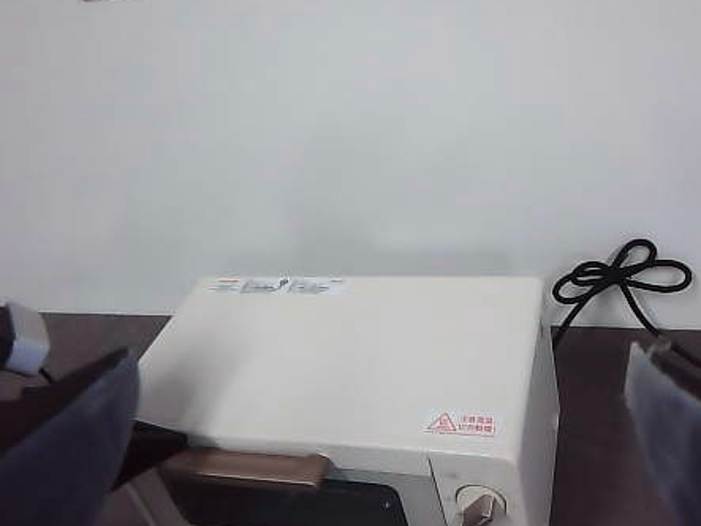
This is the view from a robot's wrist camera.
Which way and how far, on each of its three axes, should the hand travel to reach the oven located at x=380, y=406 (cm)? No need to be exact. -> 1 cm to the left, 25 cm down, 34 cm forward.
